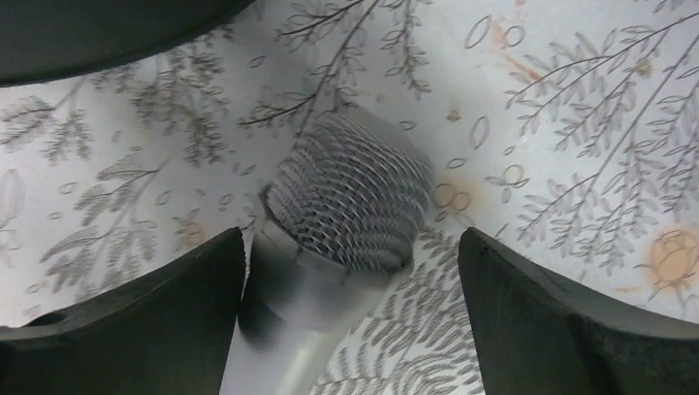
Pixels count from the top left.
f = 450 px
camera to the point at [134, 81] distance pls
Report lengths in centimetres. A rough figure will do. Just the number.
15
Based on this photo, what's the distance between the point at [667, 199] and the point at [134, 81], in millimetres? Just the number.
186
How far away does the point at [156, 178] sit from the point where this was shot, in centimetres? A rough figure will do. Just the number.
16
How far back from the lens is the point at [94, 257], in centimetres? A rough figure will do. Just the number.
17
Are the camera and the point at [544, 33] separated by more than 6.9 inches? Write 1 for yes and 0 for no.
0
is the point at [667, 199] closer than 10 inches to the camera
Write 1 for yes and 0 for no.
1
